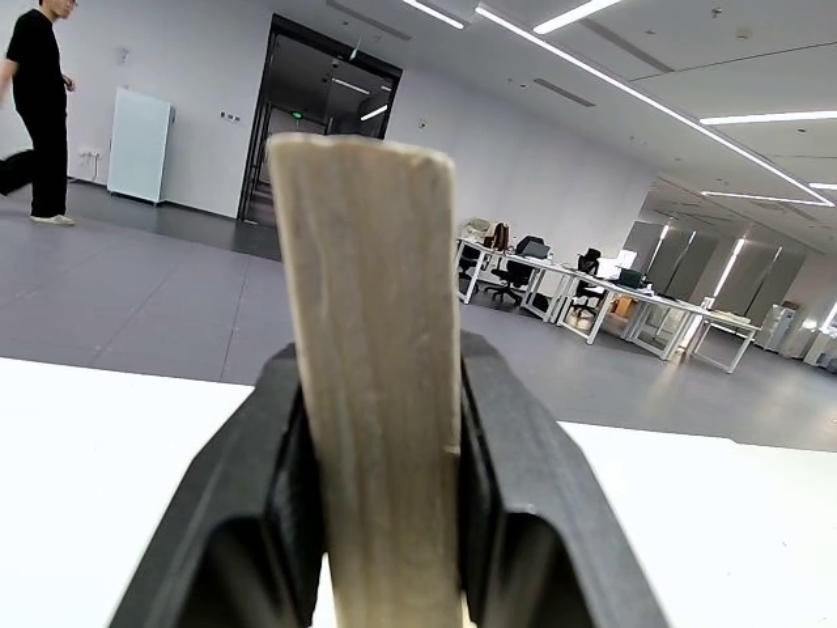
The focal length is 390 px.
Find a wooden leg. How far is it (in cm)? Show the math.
Pixel: (364, 208)
Opposite edges: (302, 383), (459, 377)
Apparent size = √((459 − 302)² + (383 − 377)²) = 157 px
Actual size ≈ 2.5 cm
Distance from the camera = focal length × actual size / apparent size = 390 × 2.5 / 157 = 6.2 cm
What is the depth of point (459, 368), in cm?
6.3
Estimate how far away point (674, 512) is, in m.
0.45
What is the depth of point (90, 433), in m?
0.30
